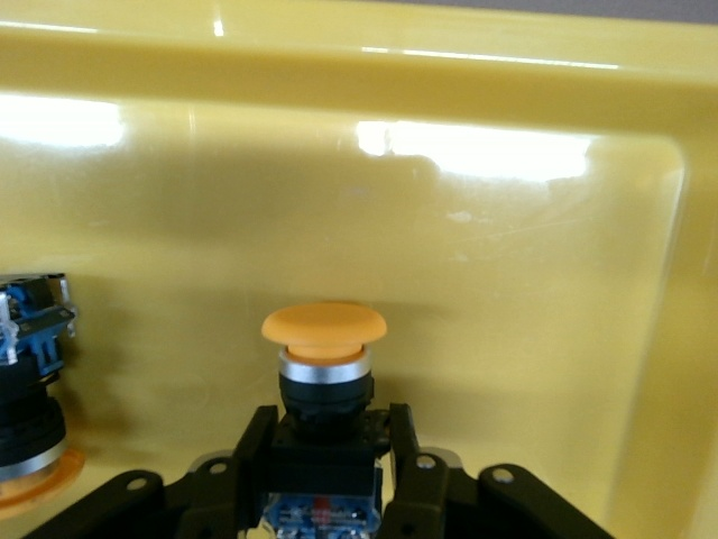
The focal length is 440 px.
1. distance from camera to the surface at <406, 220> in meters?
Approx. 0.151 meters
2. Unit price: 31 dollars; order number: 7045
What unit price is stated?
The stated unit price is 31 dollars.
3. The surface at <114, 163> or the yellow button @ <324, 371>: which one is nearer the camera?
The yellow button @ <324, 371>
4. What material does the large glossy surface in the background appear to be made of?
It appears to be made of smooth, shiny plastic.
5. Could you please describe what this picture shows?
The picture shows a black gripper holding an orange mushroom-shaped push button over a glossy yellow tray, with a similar button partly visible at the left edge.
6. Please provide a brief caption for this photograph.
Robotic gripper holding a push button
